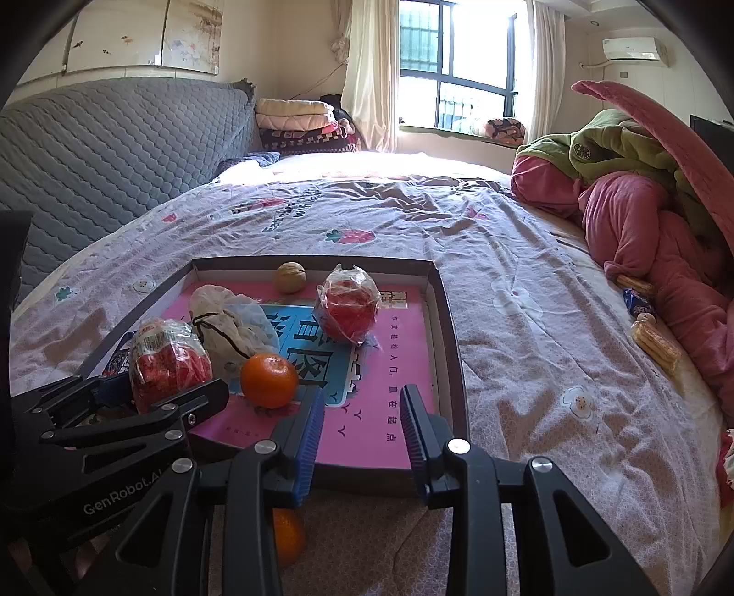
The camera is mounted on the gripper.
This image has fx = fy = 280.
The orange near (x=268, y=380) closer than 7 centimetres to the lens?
No
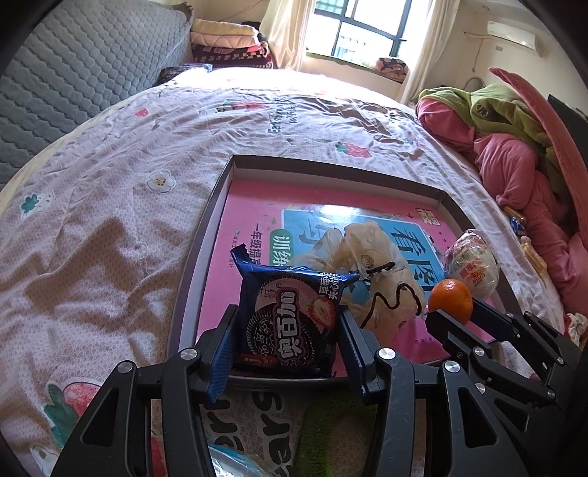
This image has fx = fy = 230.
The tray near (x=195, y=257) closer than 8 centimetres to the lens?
No
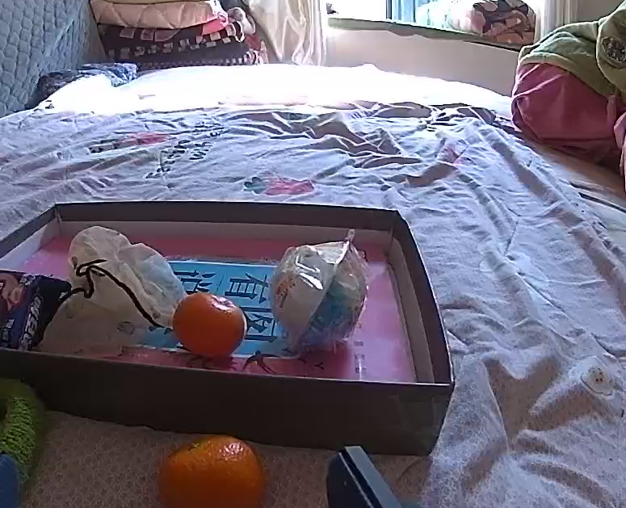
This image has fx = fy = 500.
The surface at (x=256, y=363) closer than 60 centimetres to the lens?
Yes
